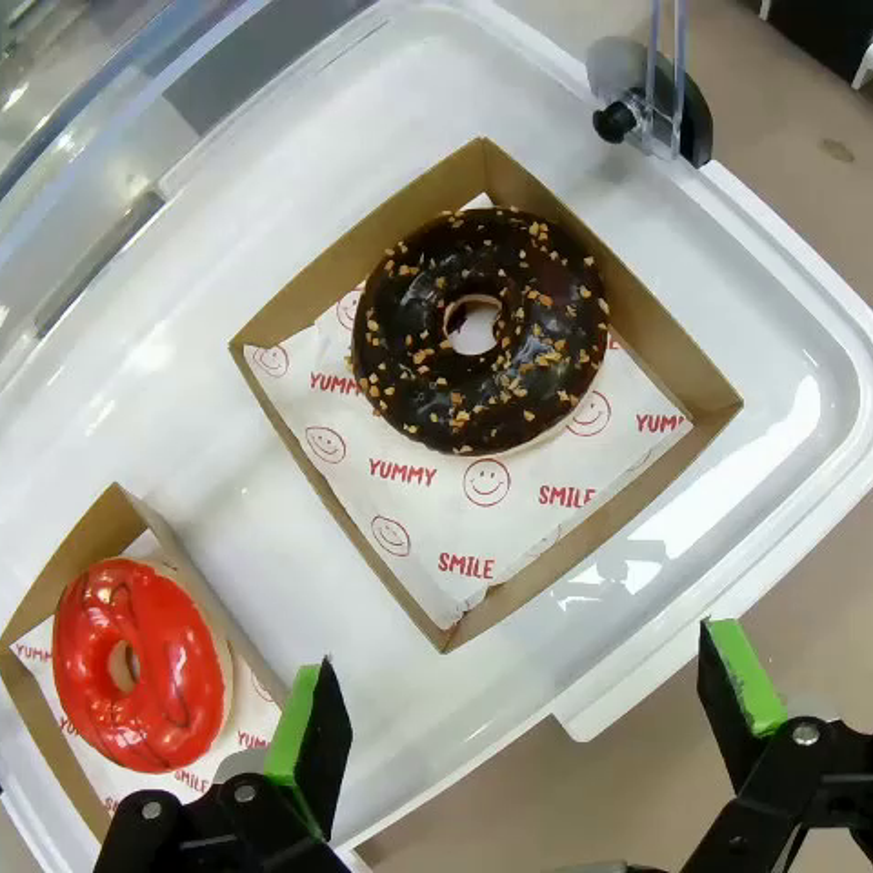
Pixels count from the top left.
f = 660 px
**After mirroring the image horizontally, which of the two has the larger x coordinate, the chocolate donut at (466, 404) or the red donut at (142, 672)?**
The red donut

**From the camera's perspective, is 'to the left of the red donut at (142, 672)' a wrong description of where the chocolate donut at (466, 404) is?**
Yes

